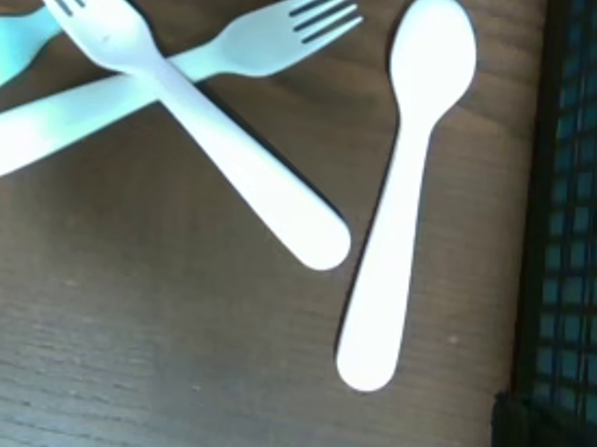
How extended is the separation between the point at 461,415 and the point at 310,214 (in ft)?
0.31

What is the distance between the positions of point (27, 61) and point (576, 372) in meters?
0.22

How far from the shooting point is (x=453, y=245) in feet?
0.95

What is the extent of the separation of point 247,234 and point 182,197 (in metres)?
0.03

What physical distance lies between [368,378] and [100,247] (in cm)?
11.1

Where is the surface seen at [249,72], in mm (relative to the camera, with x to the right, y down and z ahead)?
(-20, -59, 274)

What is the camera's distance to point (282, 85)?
0.917 ft

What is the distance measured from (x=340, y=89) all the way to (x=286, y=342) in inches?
3.98

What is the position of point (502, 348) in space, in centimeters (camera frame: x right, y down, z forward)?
(7.5, 4.7, 29.0)

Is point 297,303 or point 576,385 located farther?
point 297,303

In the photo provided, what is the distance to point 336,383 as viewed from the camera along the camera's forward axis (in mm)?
273

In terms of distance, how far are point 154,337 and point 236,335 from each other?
3.1 centimetres

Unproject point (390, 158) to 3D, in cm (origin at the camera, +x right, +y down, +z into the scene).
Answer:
(3.4, -2.6, 28.7)

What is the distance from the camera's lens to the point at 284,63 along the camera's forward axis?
27.8 cm

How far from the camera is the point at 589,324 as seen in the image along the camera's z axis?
0.24 meters

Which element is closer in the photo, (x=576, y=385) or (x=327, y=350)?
(x=576, y=385)

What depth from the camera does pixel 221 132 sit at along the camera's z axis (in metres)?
0.27

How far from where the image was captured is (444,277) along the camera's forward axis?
287 mm

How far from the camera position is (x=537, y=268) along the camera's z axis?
0.28m

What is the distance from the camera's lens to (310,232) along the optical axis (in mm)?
273
